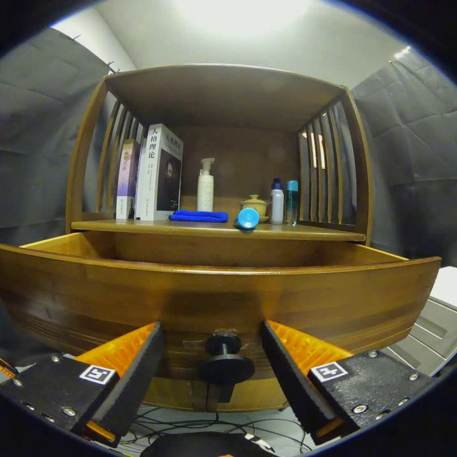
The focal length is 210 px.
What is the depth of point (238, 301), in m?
0.138
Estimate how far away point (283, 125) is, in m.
0.557
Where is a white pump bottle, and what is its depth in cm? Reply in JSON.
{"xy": [205, 185], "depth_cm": 54.5}
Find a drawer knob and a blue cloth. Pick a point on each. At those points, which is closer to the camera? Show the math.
Drawer knob: at (226, 359), depth ≈ 10.7 cm
Blue cloth: at (198, 216), depth ≈ 50.5 cm
Comparison: 10.7 < 50.5
Closer: drawer knob
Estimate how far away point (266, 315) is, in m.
0.141
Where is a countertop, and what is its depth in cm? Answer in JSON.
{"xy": [154, 226], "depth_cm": 31.3}
